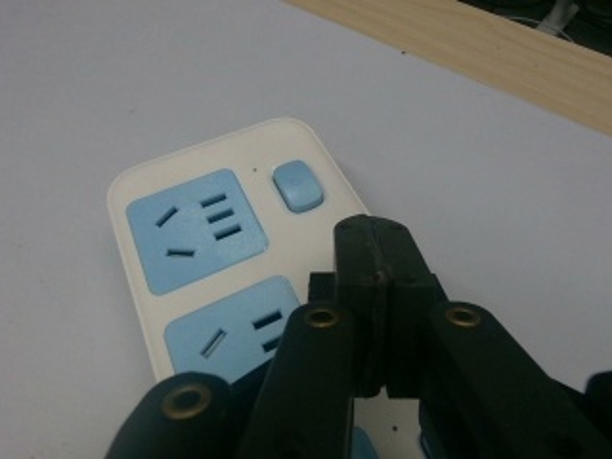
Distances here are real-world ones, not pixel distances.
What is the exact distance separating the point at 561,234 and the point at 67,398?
0.175 m

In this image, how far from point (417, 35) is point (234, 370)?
0.238 m

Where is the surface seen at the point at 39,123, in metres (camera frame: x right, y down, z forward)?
(-0.118, -0.047, 0.190)

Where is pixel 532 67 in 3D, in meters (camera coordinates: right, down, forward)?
(0.135, -0.096, 0.239)

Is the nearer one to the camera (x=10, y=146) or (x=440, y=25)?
(x=10, y=146)

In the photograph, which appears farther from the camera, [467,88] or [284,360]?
[467,88]

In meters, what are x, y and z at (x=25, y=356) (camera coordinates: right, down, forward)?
(-0.087, 0.040, 0.133)

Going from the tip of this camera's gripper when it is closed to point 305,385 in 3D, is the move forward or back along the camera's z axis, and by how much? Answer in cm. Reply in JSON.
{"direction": "back", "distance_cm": 5.4}

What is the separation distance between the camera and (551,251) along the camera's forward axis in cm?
14.7

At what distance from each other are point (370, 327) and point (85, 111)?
176 mm

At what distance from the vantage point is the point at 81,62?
21.3cm

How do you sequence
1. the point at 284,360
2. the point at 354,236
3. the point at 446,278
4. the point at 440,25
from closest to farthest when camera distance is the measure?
the point at 284,360, the point at 354,236, the point at 446,278, the point at 440,25

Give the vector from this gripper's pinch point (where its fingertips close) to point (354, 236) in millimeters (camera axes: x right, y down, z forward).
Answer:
(-4, -7, -18)

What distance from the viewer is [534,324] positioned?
0.133m

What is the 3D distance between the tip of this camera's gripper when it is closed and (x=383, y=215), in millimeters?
51

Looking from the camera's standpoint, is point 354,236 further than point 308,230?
No

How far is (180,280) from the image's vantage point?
0.113 m

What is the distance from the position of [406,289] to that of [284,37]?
186mm

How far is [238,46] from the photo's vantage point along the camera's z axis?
217 millimetres

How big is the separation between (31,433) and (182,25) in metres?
0.200

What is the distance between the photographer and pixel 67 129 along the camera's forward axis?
18.7 cm

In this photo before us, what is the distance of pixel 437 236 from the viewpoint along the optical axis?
0.152 meters

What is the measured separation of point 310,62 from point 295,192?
0.111 meters

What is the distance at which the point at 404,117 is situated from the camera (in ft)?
0.611

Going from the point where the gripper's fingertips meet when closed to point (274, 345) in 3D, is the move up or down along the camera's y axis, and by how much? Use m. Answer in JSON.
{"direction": "down", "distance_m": 0.021}

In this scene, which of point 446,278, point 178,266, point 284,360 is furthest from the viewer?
point 446,278

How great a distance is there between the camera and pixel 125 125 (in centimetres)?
18.8
